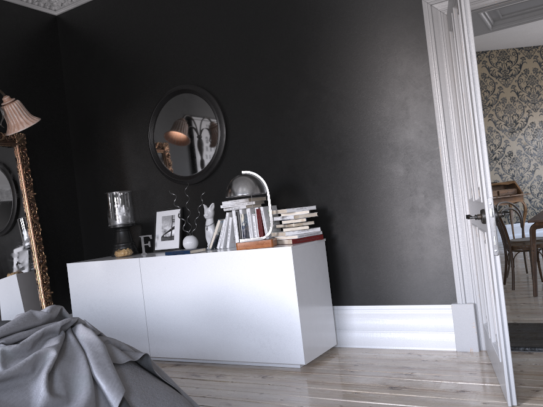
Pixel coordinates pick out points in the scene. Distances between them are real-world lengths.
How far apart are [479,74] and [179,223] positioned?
840 cm

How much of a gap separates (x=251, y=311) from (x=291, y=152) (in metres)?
1.36

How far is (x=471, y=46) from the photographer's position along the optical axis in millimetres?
2827

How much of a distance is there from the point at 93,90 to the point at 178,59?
3.82 feet

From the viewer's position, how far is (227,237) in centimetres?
450

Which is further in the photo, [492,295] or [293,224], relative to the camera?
[293,224]

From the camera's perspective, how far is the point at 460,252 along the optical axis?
3.88 m

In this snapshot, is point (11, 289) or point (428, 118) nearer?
point (428, 118)

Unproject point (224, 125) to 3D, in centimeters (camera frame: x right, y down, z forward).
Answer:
(-42, -69, 484)

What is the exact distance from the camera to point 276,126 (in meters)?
4.61

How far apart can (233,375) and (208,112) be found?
7.60 ft

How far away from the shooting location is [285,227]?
13.8 ft

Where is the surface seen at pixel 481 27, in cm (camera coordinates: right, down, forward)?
(162, -135, 422)

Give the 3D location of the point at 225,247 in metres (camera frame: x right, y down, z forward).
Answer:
(-0.39, 0.37, 4.55)

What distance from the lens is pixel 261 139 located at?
4690 millimetres

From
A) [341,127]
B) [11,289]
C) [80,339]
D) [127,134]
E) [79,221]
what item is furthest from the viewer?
[79,221]

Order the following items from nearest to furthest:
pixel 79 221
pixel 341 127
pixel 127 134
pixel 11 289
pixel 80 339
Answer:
pixel 80 339, pixel 341 127, pixel 11 289, pixel 127 134, pixel 79 221

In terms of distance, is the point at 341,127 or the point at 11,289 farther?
the point at 11,289

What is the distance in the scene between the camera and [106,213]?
5.69 meters

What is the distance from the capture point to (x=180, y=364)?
438 cm

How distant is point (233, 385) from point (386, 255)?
149 centimetres

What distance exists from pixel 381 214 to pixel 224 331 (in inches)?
59.3

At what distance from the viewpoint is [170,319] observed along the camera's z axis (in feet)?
14.6
